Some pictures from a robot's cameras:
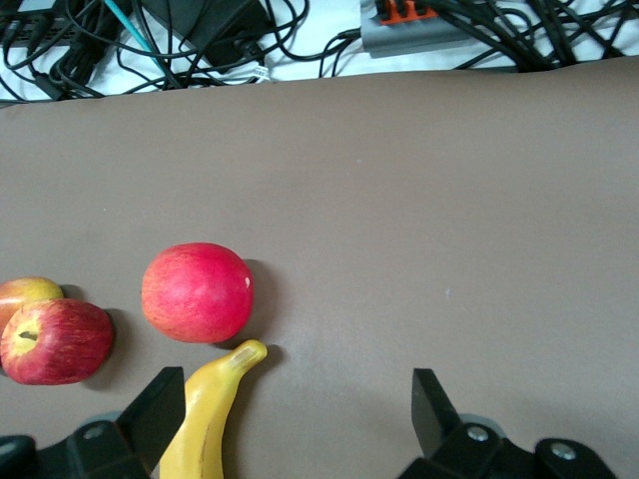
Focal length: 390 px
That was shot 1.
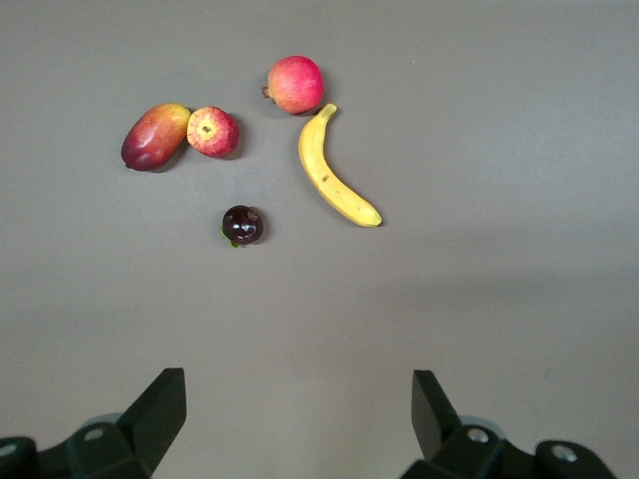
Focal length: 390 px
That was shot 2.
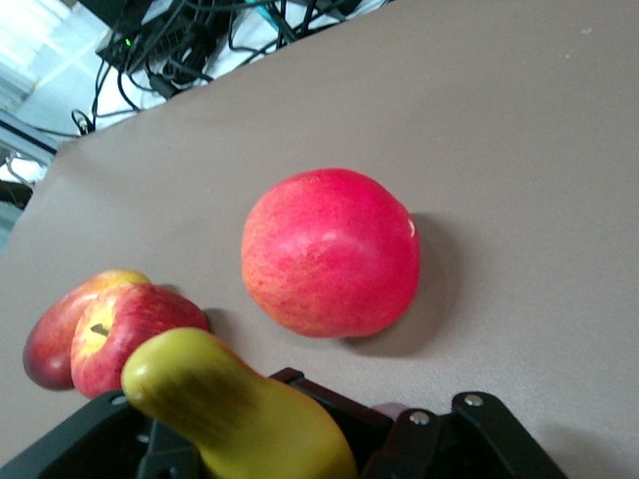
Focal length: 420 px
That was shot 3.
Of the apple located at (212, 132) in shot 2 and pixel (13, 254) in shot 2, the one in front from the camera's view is the apple located at (212, 132) in shot 2.
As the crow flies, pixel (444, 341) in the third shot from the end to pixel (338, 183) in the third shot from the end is 5.8in.
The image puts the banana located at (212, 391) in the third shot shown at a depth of 3.2in.
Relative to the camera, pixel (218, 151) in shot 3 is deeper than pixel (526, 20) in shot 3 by 5.5in.
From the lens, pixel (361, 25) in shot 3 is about 12.5in away.
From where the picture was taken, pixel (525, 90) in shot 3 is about 8.1in away.
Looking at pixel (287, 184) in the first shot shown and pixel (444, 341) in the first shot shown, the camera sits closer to pixel (444, 341) in the first shot shown.
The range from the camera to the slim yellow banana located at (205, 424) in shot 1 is 10.0in.
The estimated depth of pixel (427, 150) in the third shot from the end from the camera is 11.8in.
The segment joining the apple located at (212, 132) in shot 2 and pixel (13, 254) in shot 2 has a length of 16.1in.
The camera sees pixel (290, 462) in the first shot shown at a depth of 10.2in.
